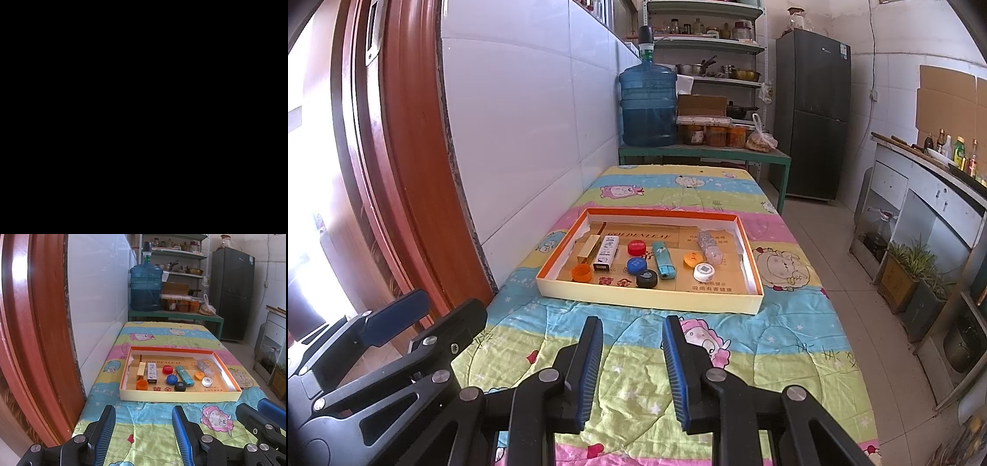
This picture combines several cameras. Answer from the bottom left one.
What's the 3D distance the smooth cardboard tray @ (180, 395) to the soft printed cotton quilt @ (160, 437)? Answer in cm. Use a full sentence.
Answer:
The real-world distance between the smooth cardboard tray @ (180, 395) and the soft printed cotton quilt @ (160, 437) is approximately 10.8 centimetres.
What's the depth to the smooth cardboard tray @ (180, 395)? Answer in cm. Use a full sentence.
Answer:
The distance from the camera to the smooth cardboard tray @ (180, 395) is 32.2 centimetres.
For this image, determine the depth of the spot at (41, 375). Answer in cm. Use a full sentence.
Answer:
The range from the camera to the spot at (41, 375) is 21.0 centimetres.
